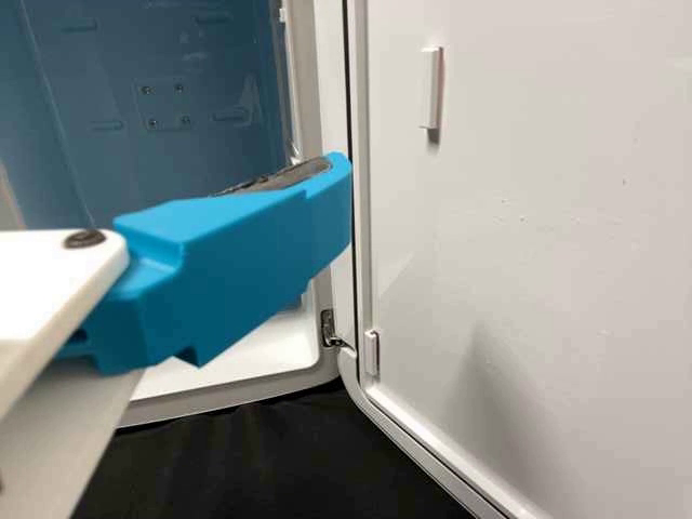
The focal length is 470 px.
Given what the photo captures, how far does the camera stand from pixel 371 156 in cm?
26.1

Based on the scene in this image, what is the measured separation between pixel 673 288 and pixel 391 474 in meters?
0.223

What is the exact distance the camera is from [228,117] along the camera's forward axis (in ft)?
1.559

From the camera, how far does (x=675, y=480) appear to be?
17.7 centimetres

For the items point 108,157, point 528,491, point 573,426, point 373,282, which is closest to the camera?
point 573,426

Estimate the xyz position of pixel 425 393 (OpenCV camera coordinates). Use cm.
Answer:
(5.1, 8.2, 29.0)

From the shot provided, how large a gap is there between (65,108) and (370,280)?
0.341 metres

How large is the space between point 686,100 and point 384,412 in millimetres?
252

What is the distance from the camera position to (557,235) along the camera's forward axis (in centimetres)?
18.6

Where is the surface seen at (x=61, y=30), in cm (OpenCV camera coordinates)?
(-24.2, -19.8, 41.1)

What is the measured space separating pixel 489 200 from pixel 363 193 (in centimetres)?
8.4

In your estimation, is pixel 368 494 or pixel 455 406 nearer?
pixel 455 406

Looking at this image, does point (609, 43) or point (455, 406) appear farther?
point (455, 406)

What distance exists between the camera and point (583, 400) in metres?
0.200

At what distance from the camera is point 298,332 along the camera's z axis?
40.9 cm

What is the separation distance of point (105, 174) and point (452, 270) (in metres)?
0.385

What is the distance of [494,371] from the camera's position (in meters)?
0.236

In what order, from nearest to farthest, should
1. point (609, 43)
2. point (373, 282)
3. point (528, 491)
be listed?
point (609, 43) → point (528, 491) → point (373, 282)

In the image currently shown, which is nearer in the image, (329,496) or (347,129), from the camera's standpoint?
(347,129)

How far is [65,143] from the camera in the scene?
1.474 feet

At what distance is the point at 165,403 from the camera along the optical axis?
361mm

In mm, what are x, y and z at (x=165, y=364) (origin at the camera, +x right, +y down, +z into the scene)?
(-143, 85, 385)
